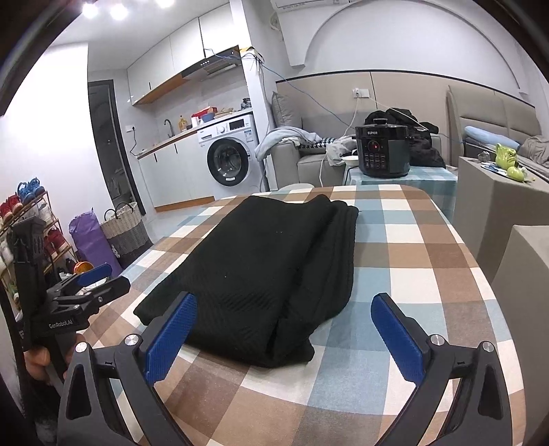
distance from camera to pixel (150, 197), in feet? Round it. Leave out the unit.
9
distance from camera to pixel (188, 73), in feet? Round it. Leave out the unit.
6
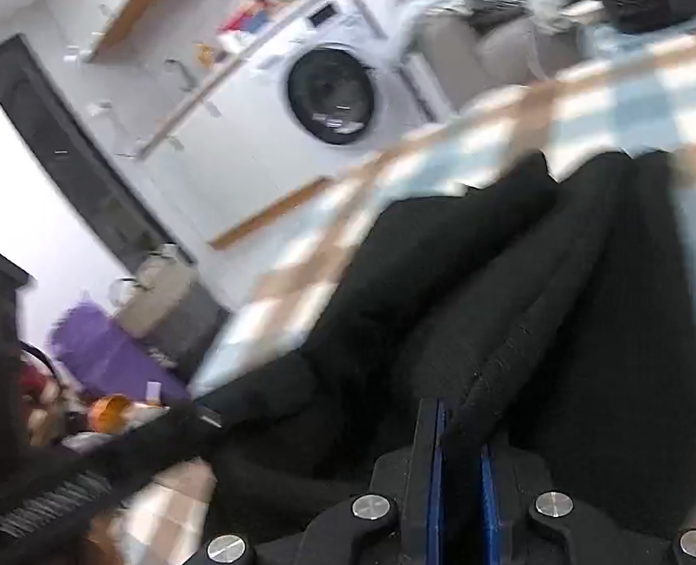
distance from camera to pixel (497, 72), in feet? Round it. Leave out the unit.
5
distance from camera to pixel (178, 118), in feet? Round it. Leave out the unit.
9
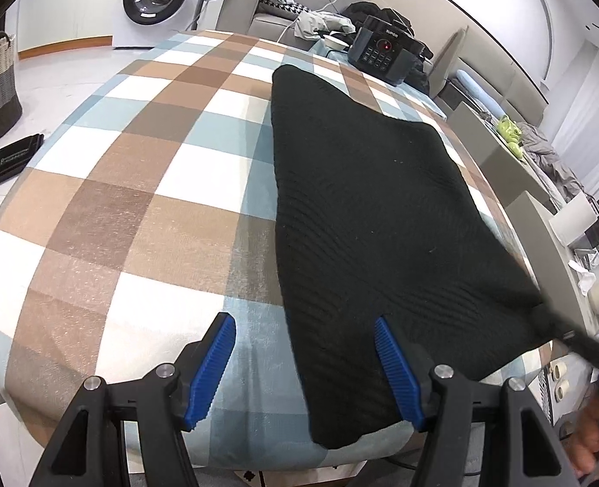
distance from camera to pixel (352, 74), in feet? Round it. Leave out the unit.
2
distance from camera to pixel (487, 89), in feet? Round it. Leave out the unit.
7
